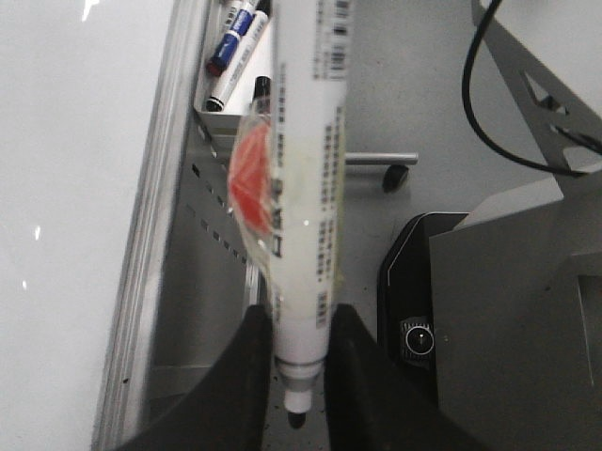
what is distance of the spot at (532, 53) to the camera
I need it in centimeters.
38.5
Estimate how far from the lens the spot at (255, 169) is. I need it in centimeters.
10.4
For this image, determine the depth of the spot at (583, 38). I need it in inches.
15.1
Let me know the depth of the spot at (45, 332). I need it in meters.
0.181
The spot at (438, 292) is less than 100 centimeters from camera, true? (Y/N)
Y
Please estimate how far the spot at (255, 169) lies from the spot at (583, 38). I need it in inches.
15.4
